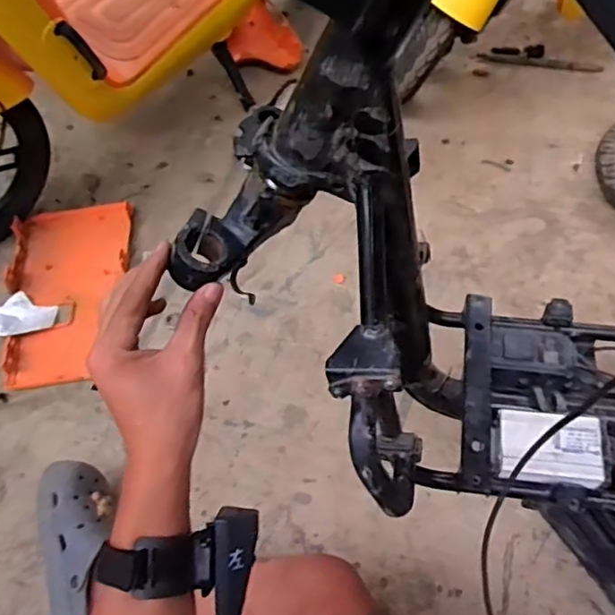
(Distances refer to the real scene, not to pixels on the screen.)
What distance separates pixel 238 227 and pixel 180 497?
0.609 feet

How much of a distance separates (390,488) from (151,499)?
174 millimetres

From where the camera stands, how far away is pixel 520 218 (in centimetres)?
118.3

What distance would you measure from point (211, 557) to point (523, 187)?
1.057 meters

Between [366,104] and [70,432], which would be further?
[70,432]

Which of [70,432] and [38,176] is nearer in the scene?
[70,432]

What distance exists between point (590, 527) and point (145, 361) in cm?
60.9

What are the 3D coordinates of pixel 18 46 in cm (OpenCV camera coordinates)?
(-41.1, -37.0, 88.6)

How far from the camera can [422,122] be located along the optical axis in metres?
1.327

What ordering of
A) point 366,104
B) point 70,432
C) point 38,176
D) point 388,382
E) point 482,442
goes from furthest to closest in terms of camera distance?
1. point 38,176
2. point 70,432
3. point 482,442
4. point 388,382
5. point 366,104

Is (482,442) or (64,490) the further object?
(64,490)

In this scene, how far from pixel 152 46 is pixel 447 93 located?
2.136ft

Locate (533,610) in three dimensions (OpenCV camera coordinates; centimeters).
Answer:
(29.8, 39.7, 77.7)

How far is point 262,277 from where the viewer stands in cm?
109.4

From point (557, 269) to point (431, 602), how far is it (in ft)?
2.079

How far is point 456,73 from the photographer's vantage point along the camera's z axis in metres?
1.408

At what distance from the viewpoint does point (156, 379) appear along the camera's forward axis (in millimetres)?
382

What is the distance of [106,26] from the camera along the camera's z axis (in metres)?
1.154

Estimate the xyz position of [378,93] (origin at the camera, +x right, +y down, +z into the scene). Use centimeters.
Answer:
(4.1, -12.4, 35.5)

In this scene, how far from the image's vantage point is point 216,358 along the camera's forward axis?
3.359ft

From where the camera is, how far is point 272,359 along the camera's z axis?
104.6 cm

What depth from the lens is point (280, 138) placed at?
39.4 cm

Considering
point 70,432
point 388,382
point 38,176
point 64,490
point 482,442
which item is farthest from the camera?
point 38,176
